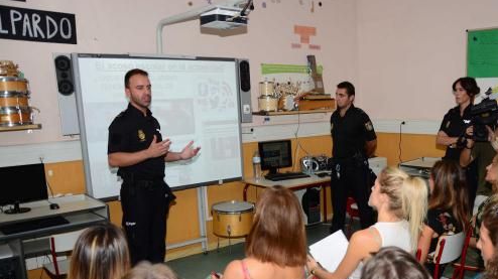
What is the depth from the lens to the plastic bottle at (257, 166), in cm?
530.1
